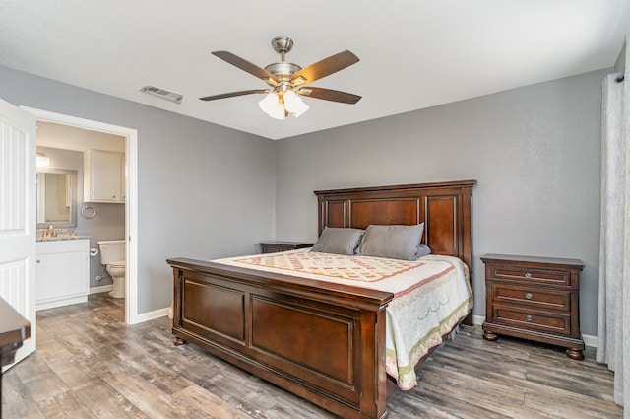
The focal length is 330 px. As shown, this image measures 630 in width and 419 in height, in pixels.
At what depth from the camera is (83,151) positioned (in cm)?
527

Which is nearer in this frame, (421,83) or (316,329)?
(316,329)

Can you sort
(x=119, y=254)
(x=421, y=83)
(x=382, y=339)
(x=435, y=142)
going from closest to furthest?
(x=382, y=339) → (x=421, y=83) → (x=435, y=142) → (x=119, y=254)

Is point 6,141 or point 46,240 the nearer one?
point 6,141

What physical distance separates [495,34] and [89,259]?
18.9ft

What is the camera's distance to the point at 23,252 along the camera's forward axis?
9.36 ft

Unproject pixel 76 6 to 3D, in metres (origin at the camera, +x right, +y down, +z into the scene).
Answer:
(-1.52, -1.29, 2.07)

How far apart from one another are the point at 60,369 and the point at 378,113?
4121mm

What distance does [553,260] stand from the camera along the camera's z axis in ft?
9.93

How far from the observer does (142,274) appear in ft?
12.4

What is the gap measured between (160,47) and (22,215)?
1928mm

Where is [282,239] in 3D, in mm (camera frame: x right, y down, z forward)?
(-555, 497, 5484)

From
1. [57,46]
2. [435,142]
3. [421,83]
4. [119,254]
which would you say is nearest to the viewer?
[57,46]

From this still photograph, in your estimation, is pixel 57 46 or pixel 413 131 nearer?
pixel 57 46

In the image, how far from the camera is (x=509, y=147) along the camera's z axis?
3.46 meters

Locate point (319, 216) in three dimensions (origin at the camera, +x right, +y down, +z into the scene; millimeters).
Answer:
(66, 103, 4867)

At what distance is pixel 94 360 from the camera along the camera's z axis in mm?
2736

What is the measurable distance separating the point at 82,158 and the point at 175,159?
234cm

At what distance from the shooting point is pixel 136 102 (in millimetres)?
3740

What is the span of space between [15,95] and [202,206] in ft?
7.06

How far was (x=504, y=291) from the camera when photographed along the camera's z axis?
3111mm

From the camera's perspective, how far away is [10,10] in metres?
2.11

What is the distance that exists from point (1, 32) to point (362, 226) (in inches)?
152
